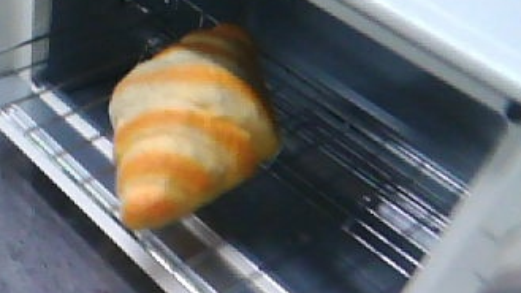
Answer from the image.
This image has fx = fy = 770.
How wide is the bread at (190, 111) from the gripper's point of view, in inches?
Approx. 3.0 in
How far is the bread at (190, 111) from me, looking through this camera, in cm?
Approx. 35.2 cm
